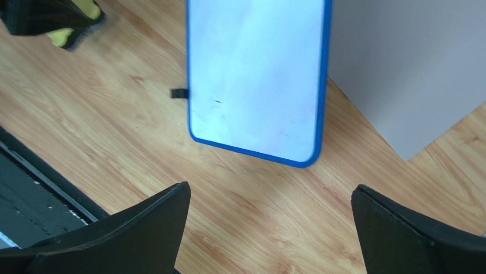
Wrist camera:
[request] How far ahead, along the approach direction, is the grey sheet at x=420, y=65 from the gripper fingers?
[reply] 22.6 centimetres
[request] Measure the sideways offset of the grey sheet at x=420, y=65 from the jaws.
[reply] 18.7 centimetres to the right
